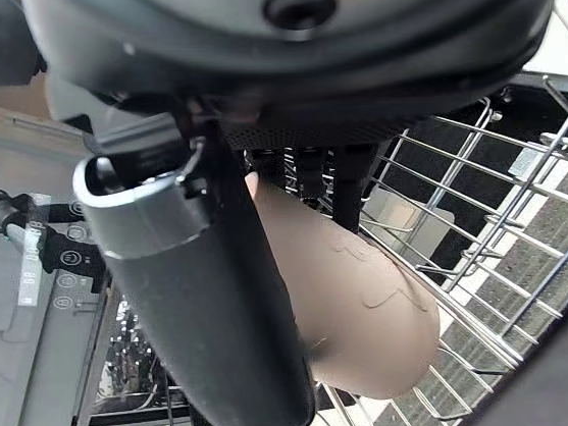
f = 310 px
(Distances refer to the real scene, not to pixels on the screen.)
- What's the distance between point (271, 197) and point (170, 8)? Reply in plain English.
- roughly 72 mm
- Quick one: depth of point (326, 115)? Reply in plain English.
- 66 mm or so.
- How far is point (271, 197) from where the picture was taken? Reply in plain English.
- It's about 114 mm away.
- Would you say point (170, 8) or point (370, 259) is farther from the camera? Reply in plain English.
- Point (370, 259).
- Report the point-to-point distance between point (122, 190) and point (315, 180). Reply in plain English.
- I'd say 104 mm.
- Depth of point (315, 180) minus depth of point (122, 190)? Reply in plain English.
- It's 92 mm farther away.
